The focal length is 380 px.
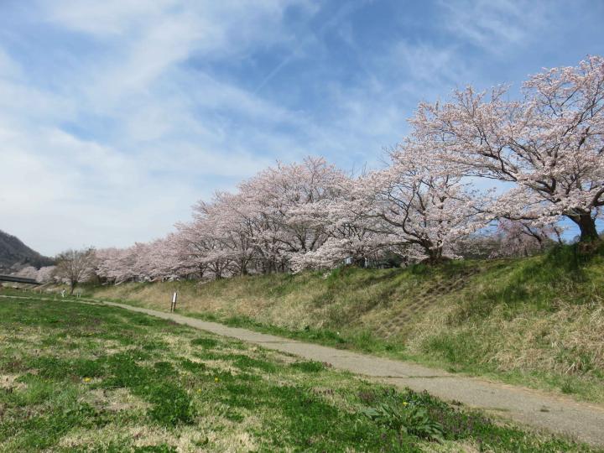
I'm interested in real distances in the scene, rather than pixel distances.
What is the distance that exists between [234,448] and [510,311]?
32.2 feet

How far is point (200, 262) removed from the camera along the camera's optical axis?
44812 millimetres

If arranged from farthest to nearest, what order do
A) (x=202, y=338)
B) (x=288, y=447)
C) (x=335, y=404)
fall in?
(x=202, y=338)
(x=335, y=404)
(x=288, y=447)

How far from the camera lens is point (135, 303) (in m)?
38.2

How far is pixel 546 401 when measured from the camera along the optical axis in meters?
6.85

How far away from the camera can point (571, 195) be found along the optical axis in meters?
11.2

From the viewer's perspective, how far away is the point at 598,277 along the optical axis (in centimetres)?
1062

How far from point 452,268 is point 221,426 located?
1447 centimetres

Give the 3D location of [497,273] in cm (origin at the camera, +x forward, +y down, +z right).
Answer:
(1443, 178, 731)

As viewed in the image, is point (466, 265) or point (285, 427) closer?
point (285, 427)

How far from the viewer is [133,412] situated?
4793mm

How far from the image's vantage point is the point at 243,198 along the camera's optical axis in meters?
33.6

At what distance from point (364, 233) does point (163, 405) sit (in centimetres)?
1854

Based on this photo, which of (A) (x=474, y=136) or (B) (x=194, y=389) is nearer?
(B) (x=194, y=389)

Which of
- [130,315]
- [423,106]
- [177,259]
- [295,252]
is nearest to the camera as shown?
[423,106]

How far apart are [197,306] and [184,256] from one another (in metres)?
17.8

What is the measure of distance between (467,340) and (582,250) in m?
4.80

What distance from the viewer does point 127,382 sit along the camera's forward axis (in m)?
6.14

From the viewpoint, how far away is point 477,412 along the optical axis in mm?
5773

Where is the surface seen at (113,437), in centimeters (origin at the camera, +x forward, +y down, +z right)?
(401, 220, -196)

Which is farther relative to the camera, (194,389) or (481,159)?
(481,159)

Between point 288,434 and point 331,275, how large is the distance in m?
18.0

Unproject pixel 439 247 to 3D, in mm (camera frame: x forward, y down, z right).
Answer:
(16734, 894, 5963)
